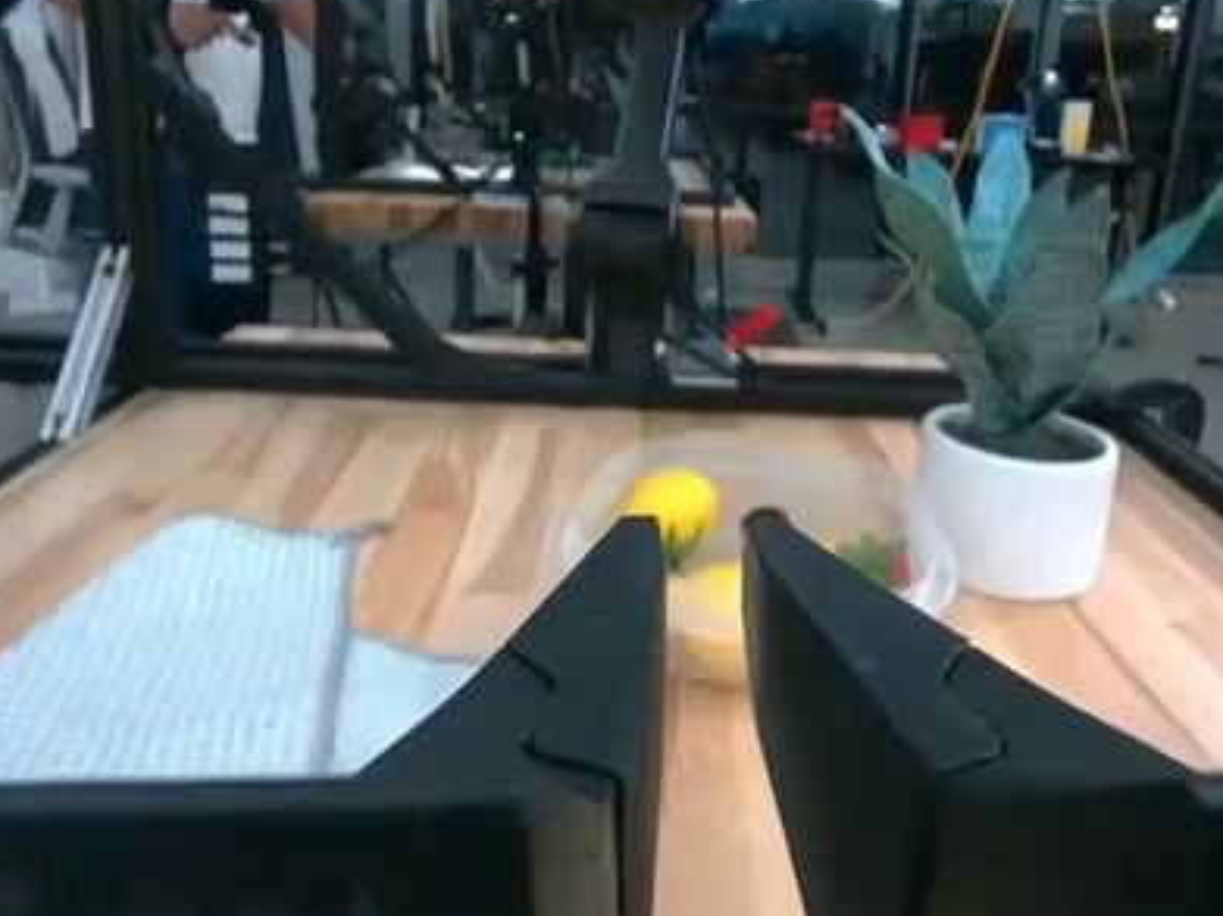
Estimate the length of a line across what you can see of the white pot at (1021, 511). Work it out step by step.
Real size ≈ 8.9 cm
Opposite edges: (923, 493), (1109, 516)
Size in the image = √((1109 − 923)² + (516 − 493)²) = 187 px
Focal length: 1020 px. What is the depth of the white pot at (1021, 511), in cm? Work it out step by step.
Depth = focal length × real size ÷ size in the image = 1020 × 8.9 ÷ 187 = 48.5 cm
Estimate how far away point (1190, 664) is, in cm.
45.2
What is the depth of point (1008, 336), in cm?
48.1
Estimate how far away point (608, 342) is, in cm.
75.5
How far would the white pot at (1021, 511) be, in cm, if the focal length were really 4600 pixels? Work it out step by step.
Depth = focal length × real size ÷ size in the image = 4600 × 8.9 ÷ 187 = 218.9 cm
